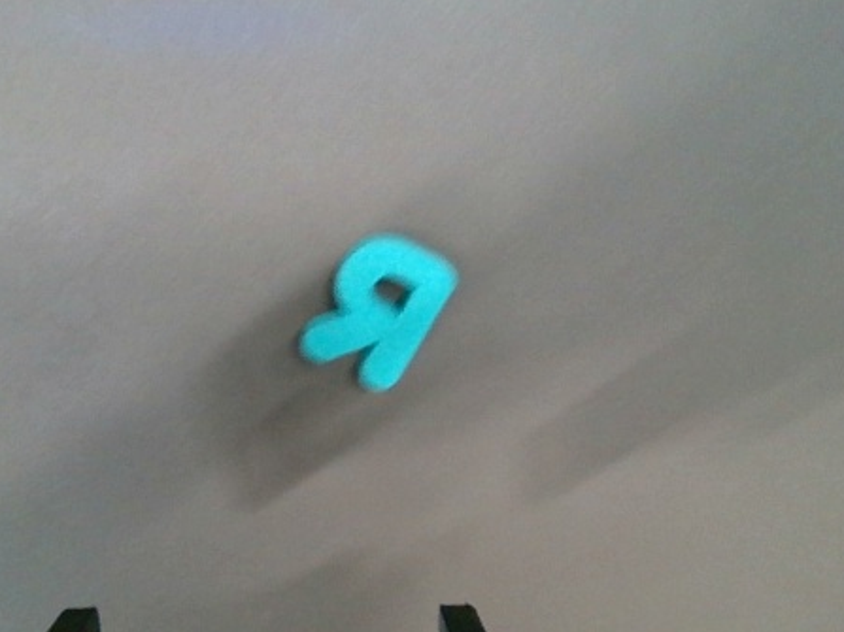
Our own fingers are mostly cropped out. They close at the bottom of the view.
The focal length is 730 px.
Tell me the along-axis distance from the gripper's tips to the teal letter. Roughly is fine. ~17 mm
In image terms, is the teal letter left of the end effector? No
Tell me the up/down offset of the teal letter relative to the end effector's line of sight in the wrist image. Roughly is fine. 70 mm up
